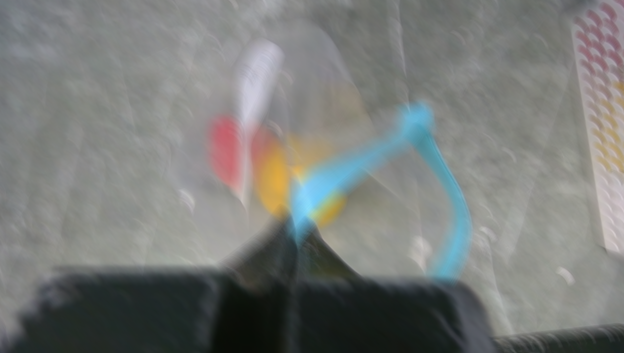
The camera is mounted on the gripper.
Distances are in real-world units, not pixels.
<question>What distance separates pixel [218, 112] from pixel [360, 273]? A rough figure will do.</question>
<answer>It comes to 0.25 metres.</answer>
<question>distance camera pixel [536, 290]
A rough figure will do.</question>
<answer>That's 0.37 metres.</answer>
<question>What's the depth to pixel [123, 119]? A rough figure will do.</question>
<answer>That's 0.36 metres.</answer>
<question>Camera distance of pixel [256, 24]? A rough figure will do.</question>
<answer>0.35 metres.</answer>
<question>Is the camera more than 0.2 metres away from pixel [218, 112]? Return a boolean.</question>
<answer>True</answer>
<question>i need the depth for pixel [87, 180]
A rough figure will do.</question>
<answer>0.36 metres from the camera.</answer>
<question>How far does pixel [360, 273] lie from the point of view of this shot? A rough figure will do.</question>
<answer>It's 0.37 metres away.</answer>
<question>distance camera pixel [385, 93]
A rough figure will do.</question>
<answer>About 0.36 metres.</answer>
